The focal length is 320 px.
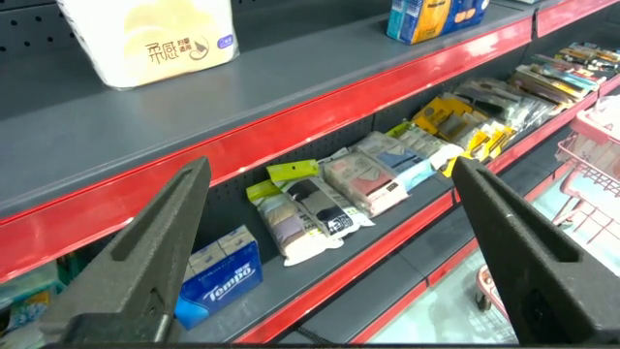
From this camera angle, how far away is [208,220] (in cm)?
73.6

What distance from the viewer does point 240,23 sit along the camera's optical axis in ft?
1.64

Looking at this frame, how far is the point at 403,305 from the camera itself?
3.318 ft

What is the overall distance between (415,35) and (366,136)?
19.71 inches

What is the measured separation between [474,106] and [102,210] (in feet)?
3.24

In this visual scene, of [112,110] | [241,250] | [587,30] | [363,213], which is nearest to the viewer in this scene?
[112,110]

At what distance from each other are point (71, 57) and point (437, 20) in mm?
481

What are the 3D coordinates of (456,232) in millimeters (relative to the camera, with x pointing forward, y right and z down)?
(1146, 535, 185)

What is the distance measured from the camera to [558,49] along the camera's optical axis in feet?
3.99

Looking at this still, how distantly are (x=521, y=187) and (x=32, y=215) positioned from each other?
1.52 metres

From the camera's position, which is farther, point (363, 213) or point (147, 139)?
point (363, 213)

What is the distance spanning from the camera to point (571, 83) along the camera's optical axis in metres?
1.03

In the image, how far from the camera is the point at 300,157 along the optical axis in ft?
2.66

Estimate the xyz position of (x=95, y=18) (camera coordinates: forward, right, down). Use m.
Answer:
(0.300, -0.202, -0.154)

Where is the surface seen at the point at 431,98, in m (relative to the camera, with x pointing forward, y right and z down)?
(1.003, 0.389, -0.260)

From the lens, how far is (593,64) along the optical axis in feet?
3.71

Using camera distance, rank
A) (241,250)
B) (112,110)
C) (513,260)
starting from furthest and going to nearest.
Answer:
(241,250)
(112,110)
(513,260)

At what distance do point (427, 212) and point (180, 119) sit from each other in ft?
2.06

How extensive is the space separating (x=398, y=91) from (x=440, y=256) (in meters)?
0.85

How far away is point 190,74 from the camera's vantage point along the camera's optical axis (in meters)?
0.38

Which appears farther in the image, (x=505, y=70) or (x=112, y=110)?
(x=505, y=70)

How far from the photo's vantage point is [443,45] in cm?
42.0

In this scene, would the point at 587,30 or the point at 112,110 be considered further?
the point at 587,30
